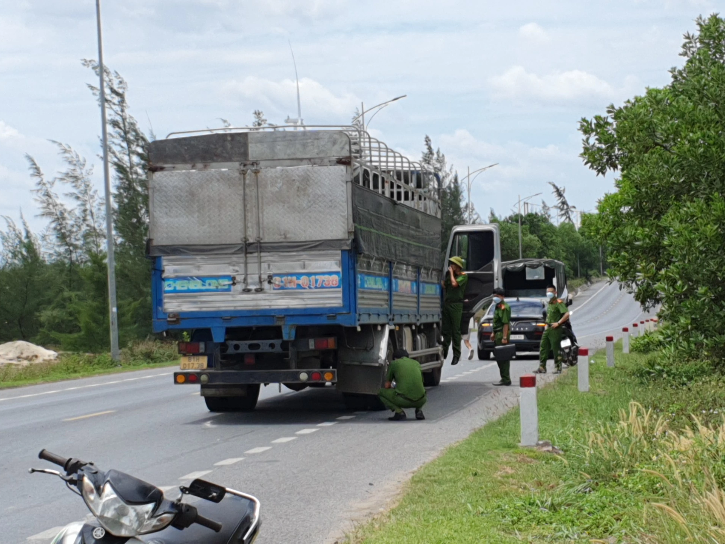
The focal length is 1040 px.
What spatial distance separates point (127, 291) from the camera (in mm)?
46096

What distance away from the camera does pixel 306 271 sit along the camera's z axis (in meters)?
13.7

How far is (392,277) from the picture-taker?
1579 cm

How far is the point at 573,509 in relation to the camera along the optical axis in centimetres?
705

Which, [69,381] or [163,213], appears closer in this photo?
[163,213]

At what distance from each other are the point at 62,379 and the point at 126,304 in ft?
54.8

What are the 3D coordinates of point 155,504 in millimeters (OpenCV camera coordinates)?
(-704, 793, 3574)

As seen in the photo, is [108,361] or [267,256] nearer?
[267,256]

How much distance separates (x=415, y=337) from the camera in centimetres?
1776

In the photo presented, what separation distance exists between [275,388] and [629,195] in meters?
8.56

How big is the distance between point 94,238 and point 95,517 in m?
50.2

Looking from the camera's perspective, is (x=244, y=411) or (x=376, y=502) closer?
(x=376, y=502)

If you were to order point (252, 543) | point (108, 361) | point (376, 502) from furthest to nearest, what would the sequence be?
point (108, 361), point (376, 502), point (252, 543)

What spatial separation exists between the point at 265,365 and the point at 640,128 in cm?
670

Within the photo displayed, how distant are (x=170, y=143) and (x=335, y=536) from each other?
27.1ft

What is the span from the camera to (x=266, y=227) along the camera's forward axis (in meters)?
13.9

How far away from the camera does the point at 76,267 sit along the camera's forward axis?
175 feet

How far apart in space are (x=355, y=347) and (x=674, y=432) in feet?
21.5

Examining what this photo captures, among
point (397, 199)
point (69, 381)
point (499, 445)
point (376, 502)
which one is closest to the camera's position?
point (376, 502)

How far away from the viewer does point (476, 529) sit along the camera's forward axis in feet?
22.0

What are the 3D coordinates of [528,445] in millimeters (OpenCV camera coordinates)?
(1671, 1748, 10408)

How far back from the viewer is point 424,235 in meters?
18.2

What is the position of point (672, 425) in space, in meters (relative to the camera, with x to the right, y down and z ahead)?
(3.02, 1.50, 10.03)
